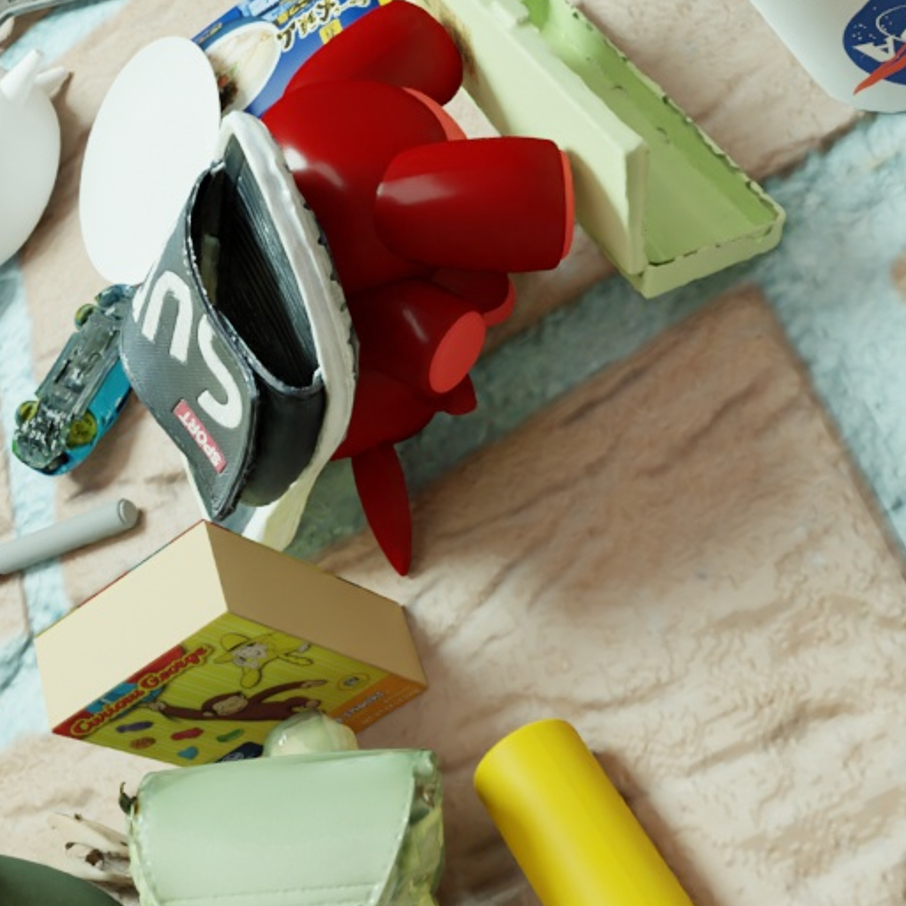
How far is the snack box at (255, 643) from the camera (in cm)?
63.3
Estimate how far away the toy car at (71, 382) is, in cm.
82.4
